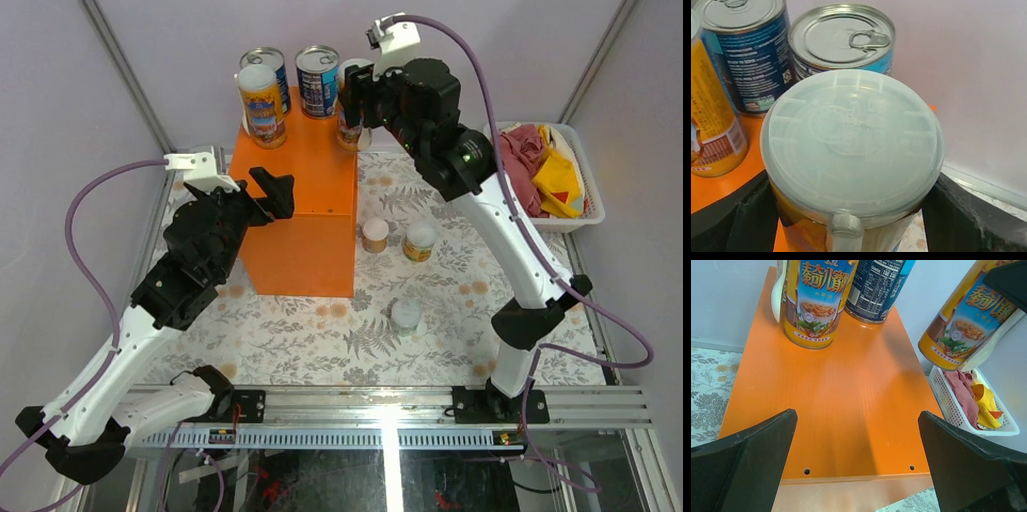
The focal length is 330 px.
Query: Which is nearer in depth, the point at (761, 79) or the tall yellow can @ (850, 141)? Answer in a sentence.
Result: The tall yellow can @ (850, 141) is in front.
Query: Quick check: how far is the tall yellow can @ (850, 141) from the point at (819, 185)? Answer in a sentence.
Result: That's roughly 0.7 in.
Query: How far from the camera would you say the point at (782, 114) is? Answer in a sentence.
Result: The depth is 4.5 in.
